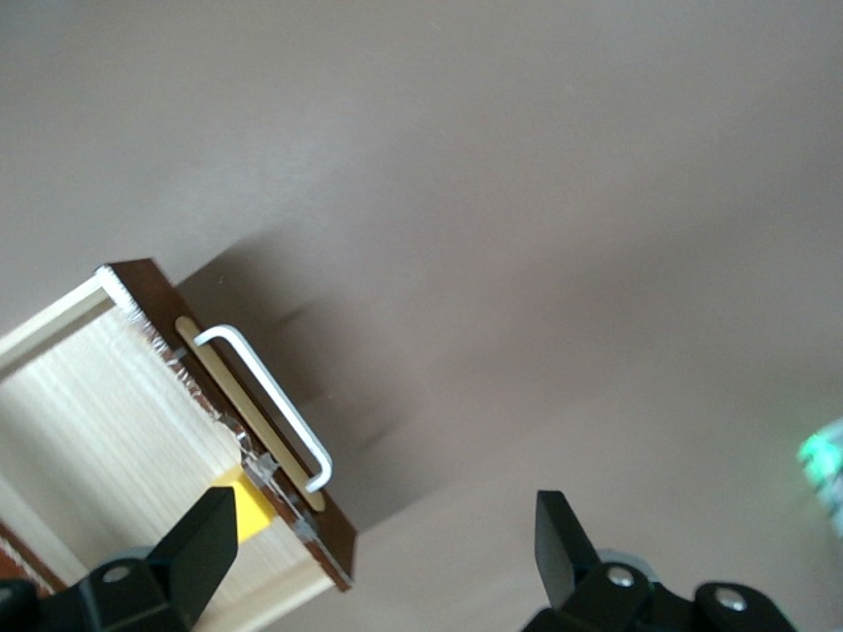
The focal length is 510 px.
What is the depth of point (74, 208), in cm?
52.6
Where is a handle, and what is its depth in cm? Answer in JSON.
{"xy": [227, 332], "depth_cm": 41.2}
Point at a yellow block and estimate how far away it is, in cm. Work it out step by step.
Pixel: (256, 512)
Opposite edges: (225, 474), (259, 530)
Size in the image = √((259 - 225)² + (530 - 474)²) = 66 px
True size ≈ 5.7 cm
Distance from the camera = focal length × true size / size in the image = 510 × 5.7 / 66 = 44.0 cm
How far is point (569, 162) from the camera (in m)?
0.511
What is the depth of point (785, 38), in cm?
48.1
